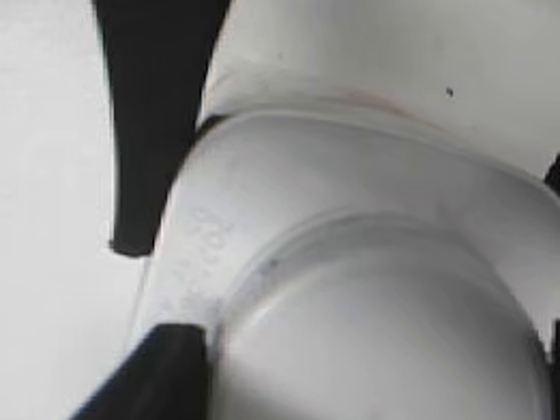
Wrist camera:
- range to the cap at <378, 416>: 11.7 cm
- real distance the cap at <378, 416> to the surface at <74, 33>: 13.9 cm
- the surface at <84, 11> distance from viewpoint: 22.9 cm
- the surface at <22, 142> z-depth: 23.3 cm
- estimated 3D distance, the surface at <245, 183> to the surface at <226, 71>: 9.6 cm
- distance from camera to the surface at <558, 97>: 23.5 cm
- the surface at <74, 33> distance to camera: 23.0 cm
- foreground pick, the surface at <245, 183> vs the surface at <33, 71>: The surface at <245, 183>
